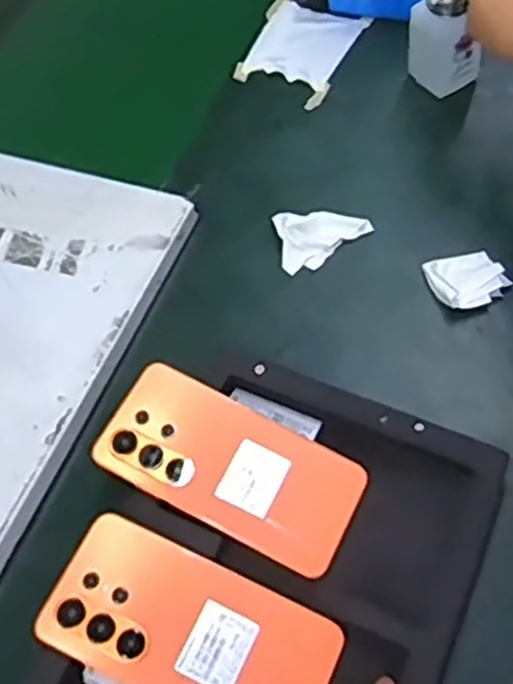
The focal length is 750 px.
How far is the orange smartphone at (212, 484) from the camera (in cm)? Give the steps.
Edge pixels: (117, 409), (347, 528)
True span parallel to the image plane ≈ 17.5 cm
Span in pixels = √((347 - 117)² + (528 - 409)²) = 259 px
Distance = focal length · true span / span in pixels = 750 · 17.5 / 259 = 50.7 cm
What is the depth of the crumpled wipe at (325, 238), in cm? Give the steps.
Edge pixels: (281, 247), (373, 228)
True span parallel to the image plane ≈ 8.3 cm
Span in pixels = √((373 - 281)² + (247 - 228)²) = 94 px
Distance = focal length · true span / span in pixels = 750 · 8.3 / 94 = 66.2 cm
